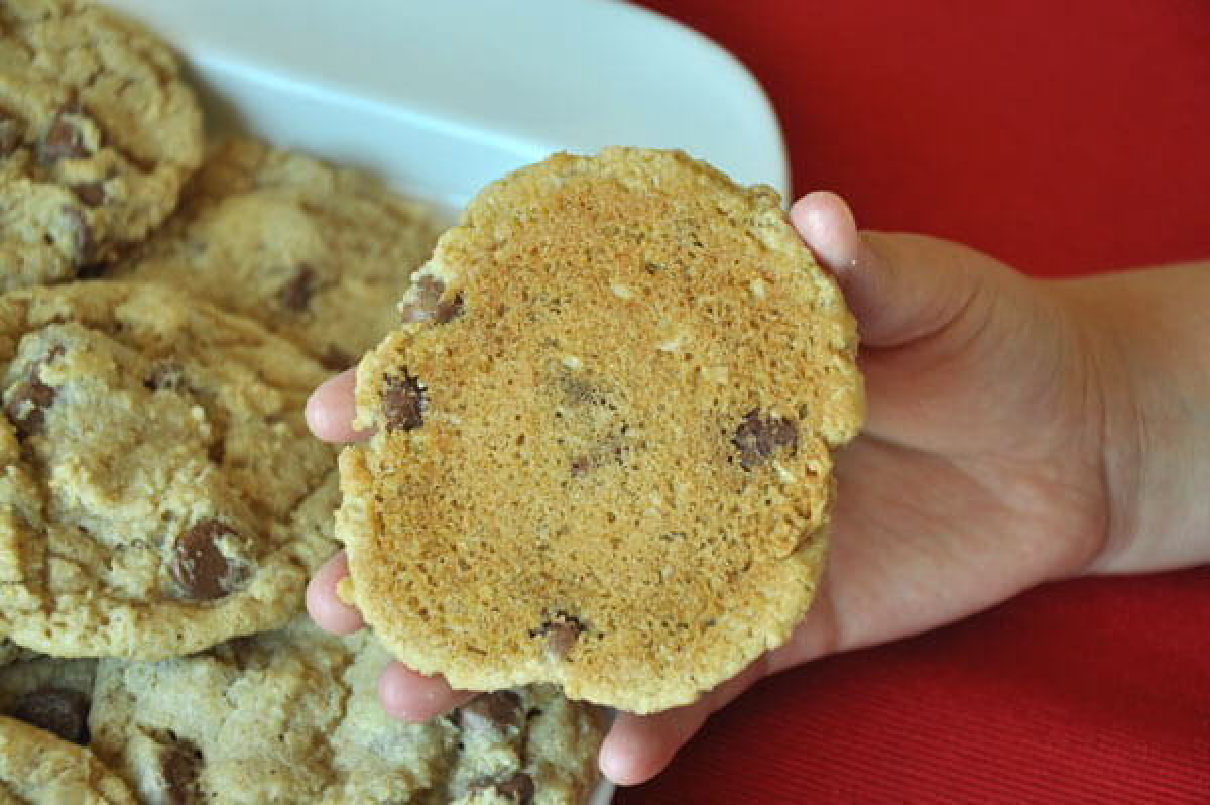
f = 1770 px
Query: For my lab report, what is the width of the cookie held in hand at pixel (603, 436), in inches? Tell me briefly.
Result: Close to 3.3 inches.
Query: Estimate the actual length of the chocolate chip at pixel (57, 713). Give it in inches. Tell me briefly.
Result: Probably 0.5 inches.
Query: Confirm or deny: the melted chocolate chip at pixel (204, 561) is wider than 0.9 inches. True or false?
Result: false
